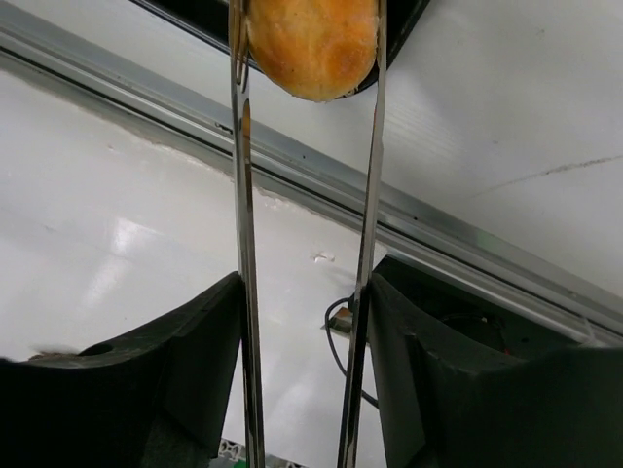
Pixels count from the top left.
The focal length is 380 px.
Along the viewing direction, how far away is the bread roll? The bread roll is at a depth of 17.0 cm.
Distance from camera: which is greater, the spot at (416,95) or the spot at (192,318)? Between the spot at (416,95) and the spot at (192,318), the greater distance from the camera belongs to the spot at (416,95).
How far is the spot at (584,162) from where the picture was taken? The camera is separated from the spot at (584,162) by 23.2 cm.
